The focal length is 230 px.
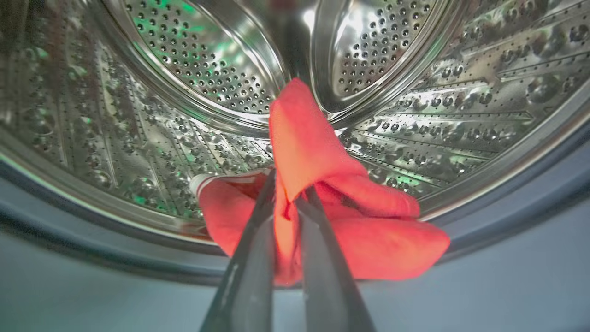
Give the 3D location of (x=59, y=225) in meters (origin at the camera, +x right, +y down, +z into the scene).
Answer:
(-0.126, 0.036, 0.116)

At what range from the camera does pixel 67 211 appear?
12.3 cm

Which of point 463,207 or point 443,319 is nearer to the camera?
point 443,319

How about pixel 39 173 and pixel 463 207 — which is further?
pixel 463 207

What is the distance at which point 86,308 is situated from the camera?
10.8cm

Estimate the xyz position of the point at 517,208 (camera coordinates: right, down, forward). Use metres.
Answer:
(0.144, 0.031, 0.138)

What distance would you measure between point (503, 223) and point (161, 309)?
0.22 metres

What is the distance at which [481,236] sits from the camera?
0.479 feet

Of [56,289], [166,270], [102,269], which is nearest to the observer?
[56,289]

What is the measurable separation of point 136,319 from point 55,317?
37mm

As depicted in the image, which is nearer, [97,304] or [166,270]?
[97,304]

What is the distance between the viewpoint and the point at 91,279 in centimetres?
11.7

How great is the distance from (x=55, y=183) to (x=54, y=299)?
6.2 cm

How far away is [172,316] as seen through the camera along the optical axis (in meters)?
0.13

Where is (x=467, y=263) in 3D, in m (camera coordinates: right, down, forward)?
(0.114, 0.068, 0.143)

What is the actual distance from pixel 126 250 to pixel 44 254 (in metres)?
0.04

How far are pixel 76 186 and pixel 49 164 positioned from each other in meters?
0.02

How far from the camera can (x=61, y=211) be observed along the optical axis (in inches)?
4.72

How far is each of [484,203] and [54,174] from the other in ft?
0.92

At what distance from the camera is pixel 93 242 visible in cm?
12.9

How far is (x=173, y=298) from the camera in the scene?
14.1cm

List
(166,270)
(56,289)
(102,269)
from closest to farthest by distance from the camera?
(56,289)
(102,269)
(166,270)

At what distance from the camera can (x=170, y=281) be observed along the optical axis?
0.15 m
